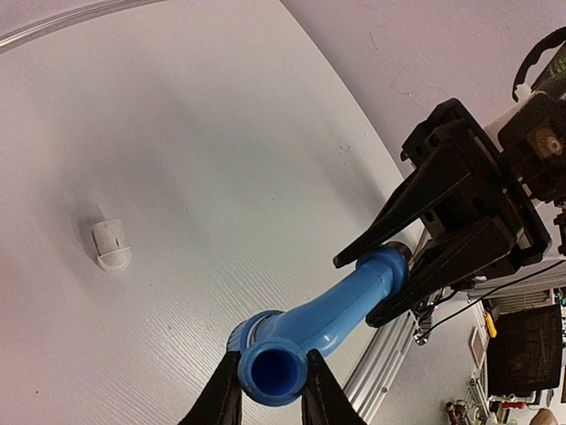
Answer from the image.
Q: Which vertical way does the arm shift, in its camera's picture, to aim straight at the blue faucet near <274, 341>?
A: up
